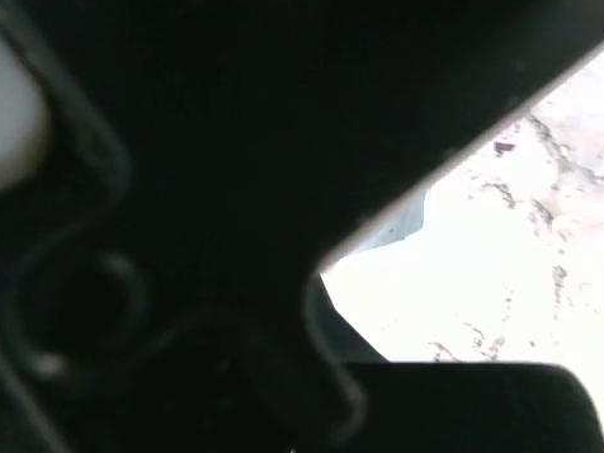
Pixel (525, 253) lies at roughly 24.5 cm from the camera.
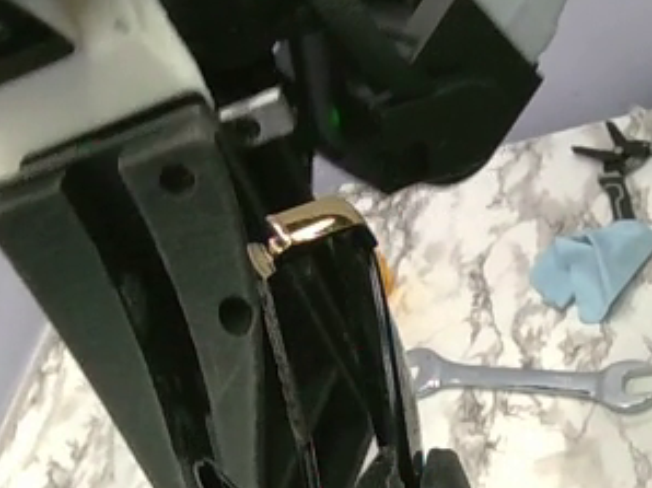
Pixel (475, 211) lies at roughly 82.4 cm from the camera.
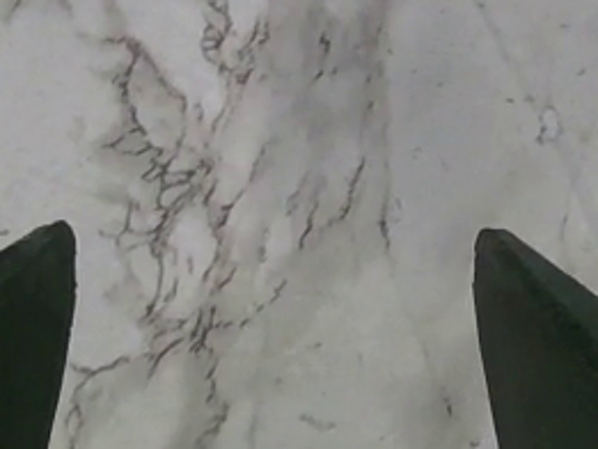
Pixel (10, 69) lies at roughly 24.1 cm from the camera.
